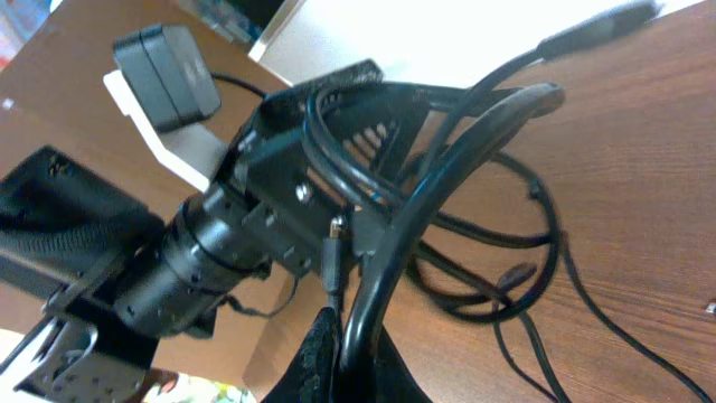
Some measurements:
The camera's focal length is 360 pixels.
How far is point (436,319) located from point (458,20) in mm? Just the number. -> 505
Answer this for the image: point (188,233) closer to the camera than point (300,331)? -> Yes.
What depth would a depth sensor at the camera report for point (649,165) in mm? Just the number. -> 410
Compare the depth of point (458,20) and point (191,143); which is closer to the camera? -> point (191,143)
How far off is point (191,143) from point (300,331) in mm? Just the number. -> 761
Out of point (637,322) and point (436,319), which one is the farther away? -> point (436,319)
